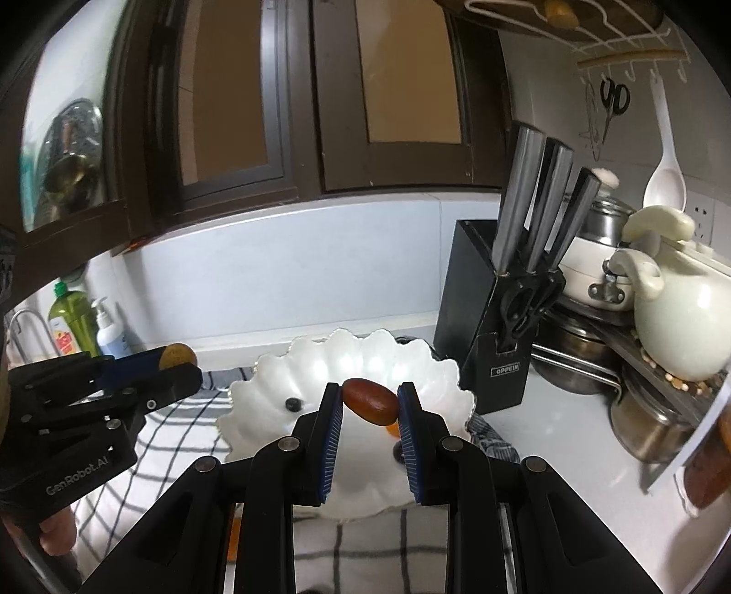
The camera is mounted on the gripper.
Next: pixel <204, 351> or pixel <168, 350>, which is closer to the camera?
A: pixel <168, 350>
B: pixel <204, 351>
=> A
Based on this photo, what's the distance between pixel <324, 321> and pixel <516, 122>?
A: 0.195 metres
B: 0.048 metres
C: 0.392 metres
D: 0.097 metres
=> C
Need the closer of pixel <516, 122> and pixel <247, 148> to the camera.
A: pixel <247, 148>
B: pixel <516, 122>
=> B
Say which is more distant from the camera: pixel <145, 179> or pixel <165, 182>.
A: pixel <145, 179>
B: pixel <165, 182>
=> B
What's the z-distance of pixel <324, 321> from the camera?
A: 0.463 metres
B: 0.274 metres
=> A
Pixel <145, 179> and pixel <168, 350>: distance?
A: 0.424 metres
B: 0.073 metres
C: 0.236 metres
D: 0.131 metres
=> A
